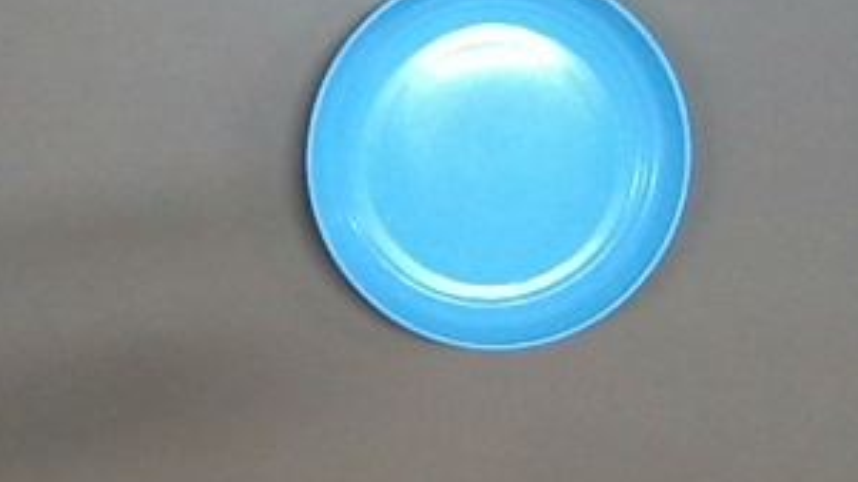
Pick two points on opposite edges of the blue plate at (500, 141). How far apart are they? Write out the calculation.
True span ≈ 19.7 cm
Edges: (309, 158), (691, 158)
Span in pixels = 691 - 309 = 382 px
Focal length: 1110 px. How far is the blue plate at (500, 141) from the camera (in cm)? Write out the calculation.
Depth = focal length × true span / span in pixels = 1110 × 19.7 / 382 = 57.2 cm
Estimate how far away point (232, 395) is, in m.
0.592
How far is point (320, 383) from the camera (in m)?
0.594
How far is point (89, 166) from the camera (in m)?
0.575
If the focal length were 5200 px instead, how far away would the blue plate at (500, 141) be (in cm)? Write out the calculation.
Depth = focal length × true span / span in pixels = 5200 × 19.7 / 382 = 268.2 cm
